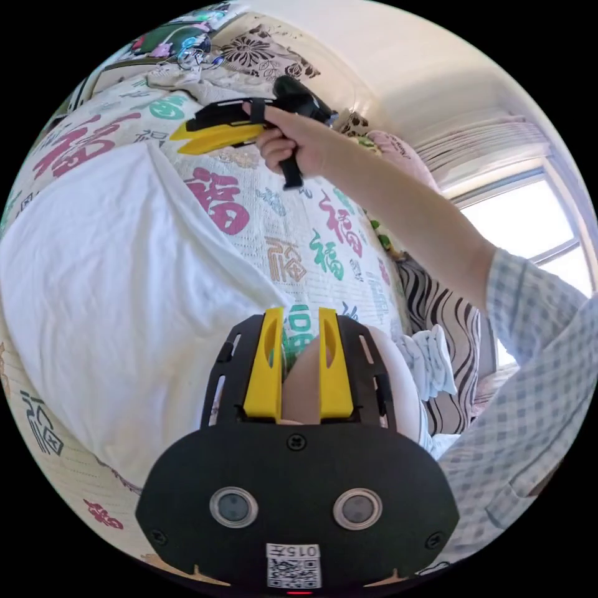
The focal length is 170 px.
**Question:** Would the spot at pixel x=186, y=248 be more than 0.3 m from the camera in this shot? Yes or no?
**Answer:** no

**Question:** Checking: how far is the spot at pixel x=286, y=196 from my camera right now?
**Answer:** around 0.232 m

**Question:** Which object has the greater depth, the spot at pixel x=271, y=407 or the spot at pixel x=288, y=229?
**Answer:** the spot at pixel x=288, y=229

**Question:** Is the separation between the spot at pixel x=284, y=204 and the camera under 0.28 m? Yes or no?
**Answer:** yes

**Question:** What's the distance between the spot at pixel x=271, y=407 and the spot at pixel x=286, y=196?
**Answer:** around 0.264 m

